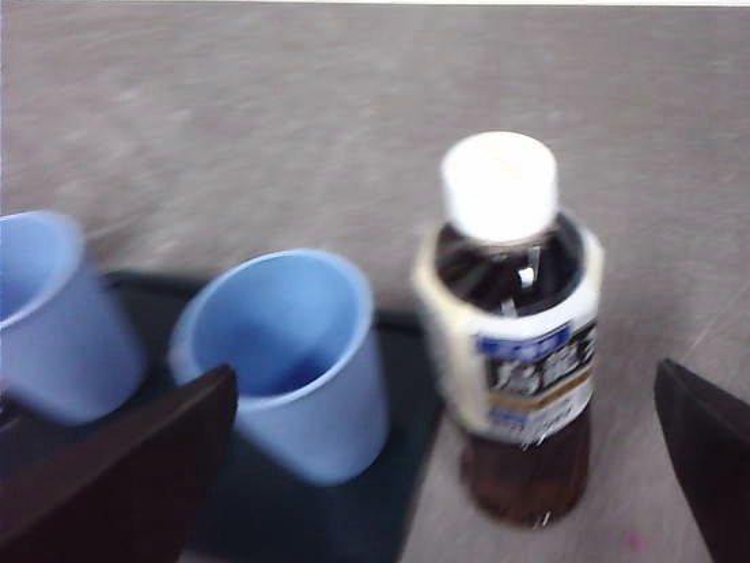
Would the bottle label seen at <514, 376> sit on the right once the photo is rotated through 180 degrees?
no
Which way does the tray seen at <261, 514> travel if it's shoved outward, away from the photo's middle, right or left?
left
